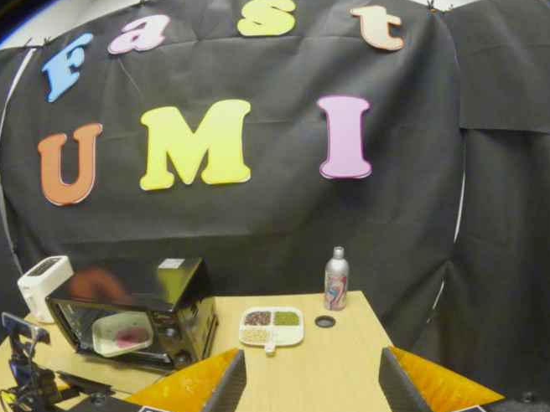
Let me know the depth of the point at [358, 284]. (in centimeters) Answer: 89.5 cm.
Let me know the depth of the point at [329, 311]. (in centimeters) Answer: 68.8 cm.
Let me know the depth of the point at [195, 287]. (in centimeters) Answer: 53.4 cm.
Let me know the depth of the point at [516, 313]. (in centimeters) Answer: 51.0 cm.
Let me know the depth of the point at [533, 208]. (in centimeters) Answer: 50.7 cm.
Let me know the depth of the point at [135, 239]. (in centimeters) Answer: 79.9 cm.
